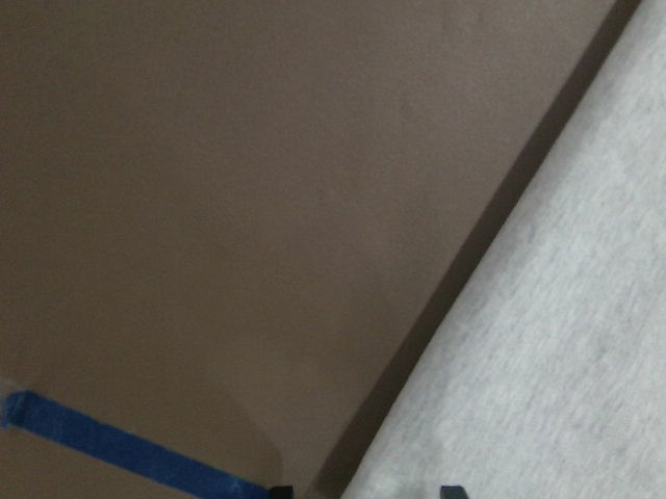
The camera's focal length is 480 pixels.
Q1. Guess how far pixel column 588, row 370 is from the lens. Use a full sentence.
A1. In this image, the depth of pixel column 588, row 370 is roughly 18.6 centimeters.

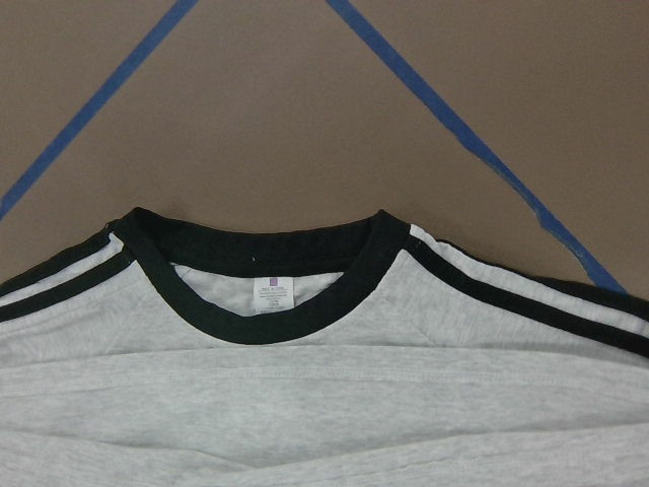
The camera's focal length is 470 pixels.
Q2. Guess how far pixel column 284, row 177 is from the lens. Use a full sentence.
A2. In this image, the depth of pixel column 284, row 177 is roughly 29.8 centimeters.

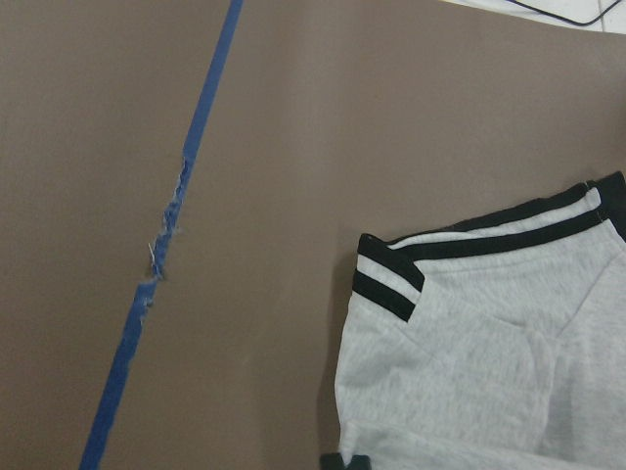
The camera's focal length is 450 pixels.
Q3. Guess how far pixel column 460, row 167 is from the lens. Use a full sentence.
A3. In this image, the depth of pixel column 460, row 167 is roughly 32.8 centimeters.

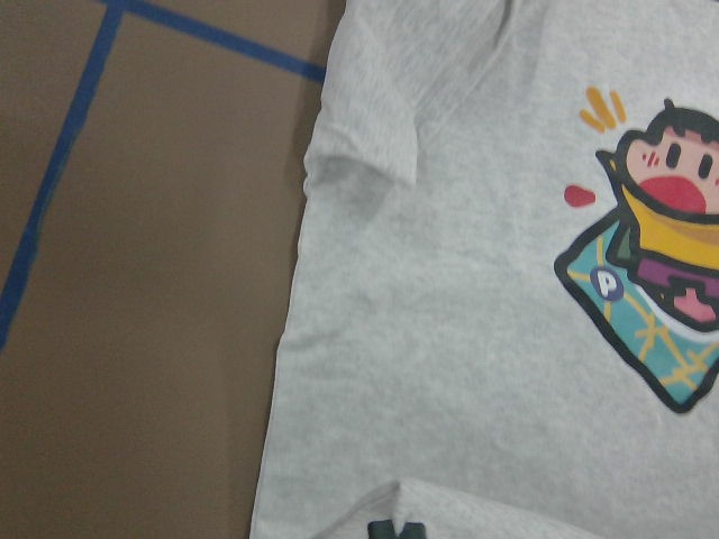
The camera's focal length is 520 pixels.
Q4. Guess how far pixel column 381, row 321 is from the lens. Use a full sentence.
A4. In this image, the depth of pixel column 381, row 321 is roughly 30.3 centimeters.

